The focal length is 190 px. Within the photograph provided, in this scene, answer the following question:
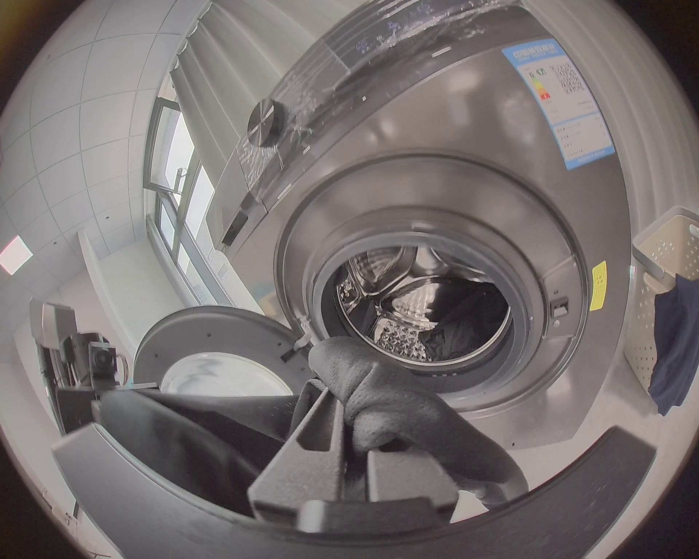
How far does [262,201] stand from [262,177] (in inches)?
1.48

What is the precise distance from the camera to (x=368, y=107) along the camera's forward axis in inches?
5.07

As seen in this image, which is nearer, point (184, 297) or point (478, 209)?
point (478, 209)

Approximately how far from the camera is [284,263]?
11.48 inches

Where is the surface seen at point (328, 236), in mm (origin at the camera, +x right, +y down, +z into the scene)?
(-28, -53, 233)

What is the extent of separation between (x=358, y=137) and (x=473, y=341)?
457 mm

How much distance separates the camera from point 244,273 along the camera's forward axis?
35.9 cm

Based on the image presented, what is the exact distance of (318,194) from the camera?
204 mm

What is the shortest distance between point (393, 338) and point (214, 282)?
8.686ft

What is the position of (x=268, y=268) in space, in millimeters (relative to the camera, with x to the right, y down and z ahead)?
(-141, -18, 310)

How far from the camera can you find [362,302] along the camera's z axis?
0.616m

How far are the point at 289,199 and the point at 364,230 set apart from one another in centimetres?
10.1

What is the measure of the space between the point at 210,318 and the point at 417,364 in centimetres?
41.4

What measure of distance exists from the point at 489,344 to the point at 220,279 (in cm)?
279.3

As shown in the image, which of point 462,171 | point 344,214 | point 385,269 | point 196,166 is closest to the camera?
point 462,171

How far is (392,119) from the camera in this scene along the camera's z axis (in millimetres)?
128

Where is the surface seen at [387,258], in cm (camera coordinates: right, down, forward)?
(10.4, -6.0, 53.1)

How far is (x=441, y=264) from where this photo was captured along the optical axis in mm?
460

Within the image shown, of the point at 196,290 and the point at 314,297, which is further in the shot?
the point at 196,290

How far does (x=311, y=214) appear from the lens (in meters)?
0.226

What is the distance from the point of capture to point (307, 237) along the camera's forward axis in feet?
0.816

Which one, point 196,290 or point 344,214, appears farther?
point 196,290

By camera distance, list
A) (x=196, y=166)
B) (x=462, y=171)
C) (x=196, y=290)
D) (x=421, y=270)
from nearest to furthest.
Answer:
(x=462, y=171), (x=421, y=270), (x=196, y=166), (x=196, y=290)
